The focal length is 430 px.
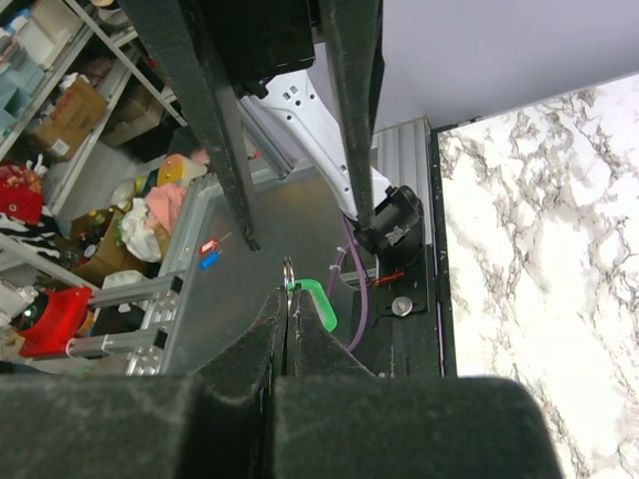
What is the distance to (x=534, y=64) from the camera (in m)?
0.691

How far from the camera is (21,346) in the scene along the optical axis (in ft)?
3.162

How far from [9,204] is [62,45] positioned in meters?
0.955

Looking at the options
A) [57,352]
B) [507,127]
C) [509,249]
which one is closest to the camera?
[509,249]

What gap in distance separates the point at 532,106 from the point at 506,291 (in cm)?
33.5

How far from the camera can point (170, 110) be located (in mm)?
2617

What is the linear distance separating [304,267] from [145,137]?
8.029ft

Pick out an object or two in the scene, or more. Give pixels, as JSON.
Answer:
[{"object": "tiny grey keyring", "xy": [288, 267]}]

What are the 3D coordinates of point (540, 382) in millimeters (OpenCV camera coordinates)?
(247, 160, 486)

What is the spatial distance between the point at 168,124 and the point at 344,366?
2.904 metres

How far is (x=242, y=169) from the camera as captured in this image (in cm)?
14.8

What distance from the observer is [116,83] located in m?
2.439

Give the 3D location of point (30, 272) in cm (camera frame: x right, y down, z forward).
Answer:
(-135.1, 15.2, 197.7)

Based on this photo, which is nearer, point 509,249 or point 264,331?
point 264,331

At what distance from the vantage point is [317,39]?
0.578ft

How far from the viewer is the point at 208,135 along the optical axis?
0.138 m

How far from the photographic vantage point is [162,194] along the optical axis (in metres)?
2.118

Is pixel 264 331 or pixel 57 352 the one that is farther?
pixel 57 352
